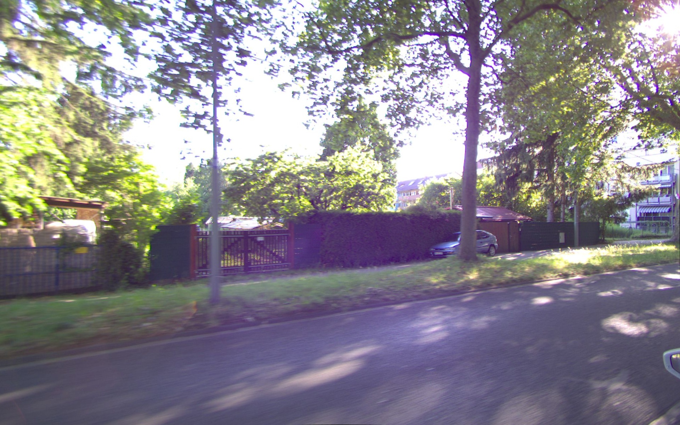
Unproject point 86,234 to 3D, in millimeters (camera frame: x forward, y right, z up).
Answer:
(10939, -8048, -585)

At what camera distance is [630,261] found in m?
11.0

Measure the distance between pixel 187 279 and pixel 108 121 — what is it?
24.5ft

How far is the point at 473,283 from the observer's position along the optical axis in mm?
7282

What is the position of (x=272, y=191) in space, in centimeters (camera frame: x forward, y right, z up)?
(1731, -348, 114)

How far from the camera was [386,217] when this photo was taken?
1691 centimetres

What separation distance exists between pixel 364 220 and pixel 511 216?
1514cm

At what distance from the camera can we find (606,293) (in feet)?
22.1

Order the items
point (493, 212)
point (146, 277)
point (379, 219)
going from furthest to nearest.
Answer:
point (493, 212)
point (379, 219)
point (146, 277)

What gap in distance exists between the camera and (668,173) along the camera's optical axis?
4594 cm

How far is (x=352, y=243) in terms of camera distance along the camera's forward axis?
15.9m

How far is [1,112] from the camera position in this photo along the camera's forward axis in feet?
27.2

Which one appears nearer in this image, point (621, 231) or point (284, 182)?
point (284, 182)

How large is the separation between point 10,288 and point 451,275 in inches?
479

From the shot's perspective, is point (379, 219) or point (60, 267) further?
point (379, 219)

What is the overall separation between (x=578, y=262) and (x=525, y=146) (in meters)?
20.2

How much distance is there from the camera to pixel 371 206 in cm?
1924

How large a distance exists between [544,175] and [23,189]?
30.6 m

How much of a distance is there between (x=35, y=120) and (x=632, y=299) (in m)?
15.9

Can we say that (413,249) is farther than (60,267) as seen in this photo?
Yes

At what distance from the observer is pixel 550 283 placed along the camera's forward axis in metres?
7.44

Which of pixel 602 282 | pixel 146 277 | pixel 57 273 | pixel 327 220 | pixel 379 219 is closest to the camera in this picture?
pixel 602 282

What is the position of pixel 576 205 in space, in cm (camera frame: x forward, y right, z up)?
(2666, 1786, 67)
